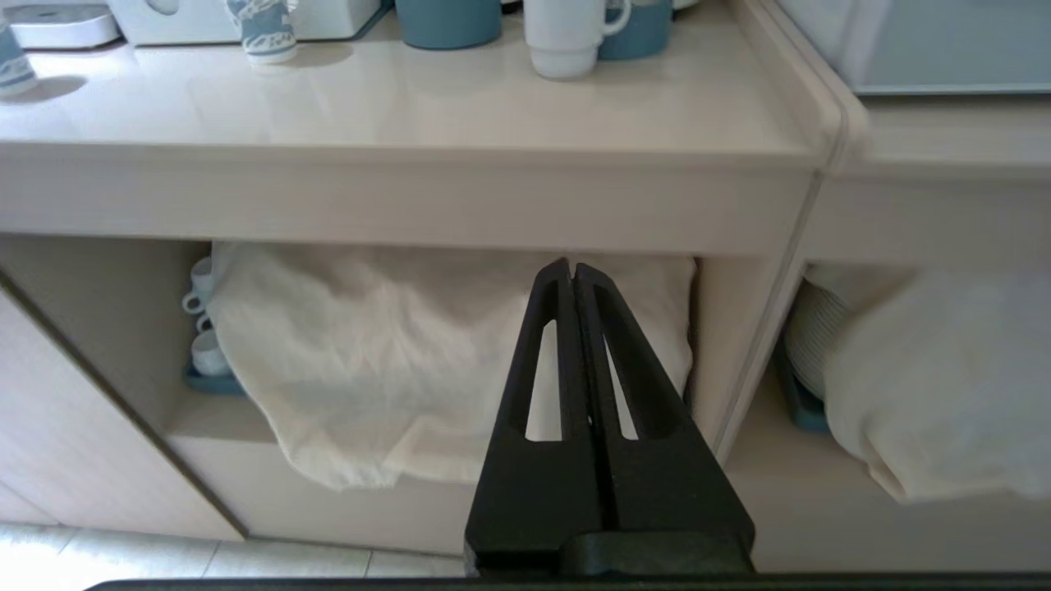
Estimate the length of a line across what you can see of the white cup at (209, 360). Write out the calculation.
Real size: about 7.0 cm
Opposite edges: (198, 335), (216, 376)
Size in pixels = sqrt((216 - 198)^2 + (376 - 335)^2) = 45 px
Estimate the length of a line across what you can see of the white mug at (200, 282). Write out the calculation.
Real size: about 10.0 cm
Opposite edges: (191, 314), (209, 256)
Size in pixels = sqrt((209 - 191)^2 + (314 - 256)^2) = 61 px
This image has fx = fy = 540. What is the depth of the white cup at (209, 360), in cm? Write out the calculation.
Distance from the camera = focal length * real size / size in pixels = 540 * 7.0 / 45 = 84.0 cm
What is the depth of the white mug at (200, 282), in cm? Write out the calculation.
Distance from the camera = focal length * real size / size in pixels = 540 * 10.0 / 61 = 88.5 cm
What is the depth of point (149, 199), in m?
0.49
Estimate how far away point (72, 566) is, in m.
1.08
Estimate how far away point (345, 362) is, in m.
0.77
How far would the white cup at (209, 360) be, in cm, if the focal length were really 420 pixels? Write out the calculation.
Distance from the camera = focal length * real size / size in pixels = 420 * 7.0 / 45 = 65.3 cm
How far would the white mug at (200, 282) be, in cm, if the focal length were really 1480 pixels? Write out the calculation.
Distance from the camera = focal length * real size / size in pixels = 1480 * 10.0 / 61 = 242.6 cm
